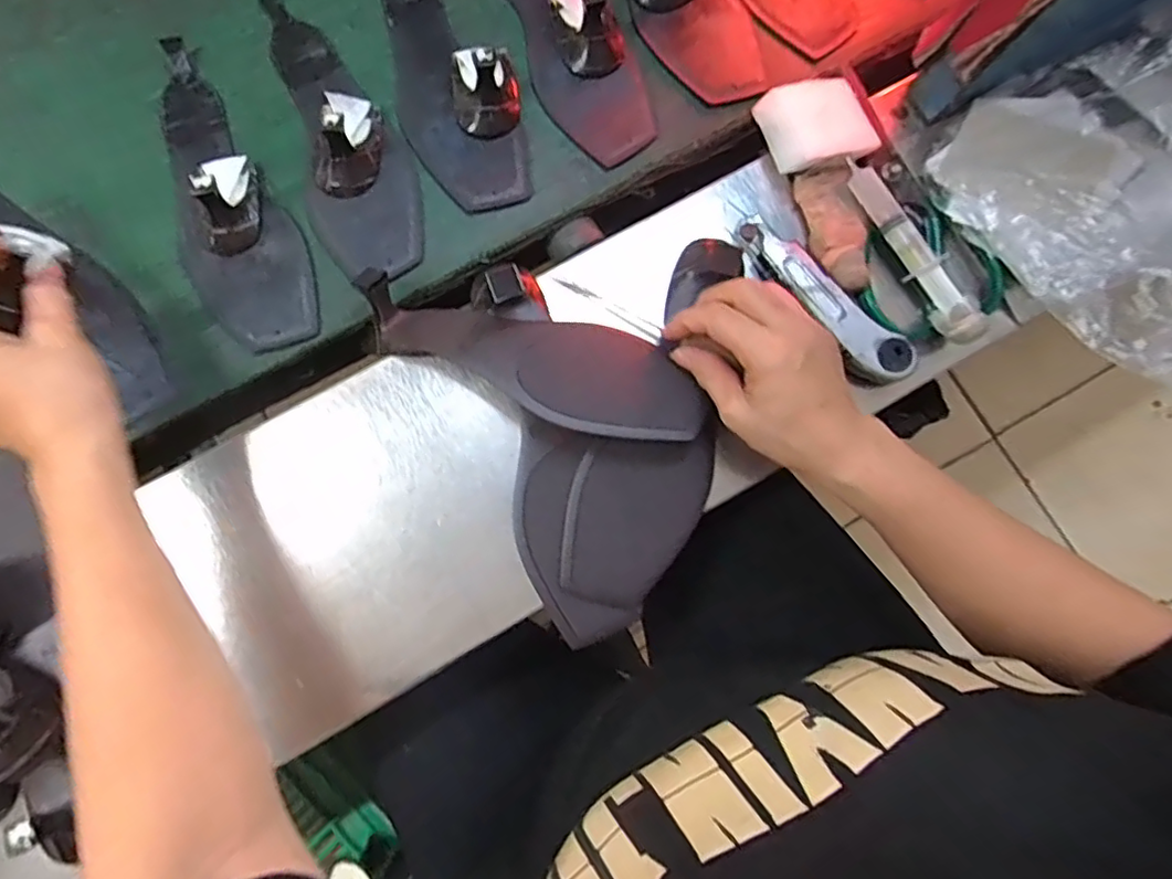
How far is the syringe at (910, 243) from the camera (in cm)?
44.9
